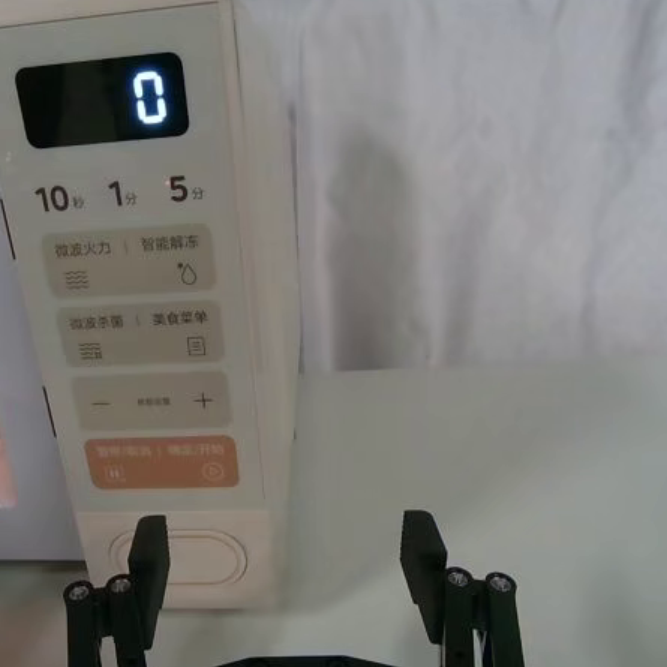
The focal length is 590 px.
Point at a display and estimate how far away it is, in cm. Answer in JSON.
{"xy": [126, 98], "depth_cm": 18.0}
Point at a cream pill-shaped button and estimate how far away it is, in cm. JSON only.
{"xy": [209, 556], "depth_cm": 24.3}
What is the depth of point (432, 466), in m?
0.36
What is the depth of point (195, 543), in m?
0.24
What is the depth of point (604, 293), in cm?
53.7
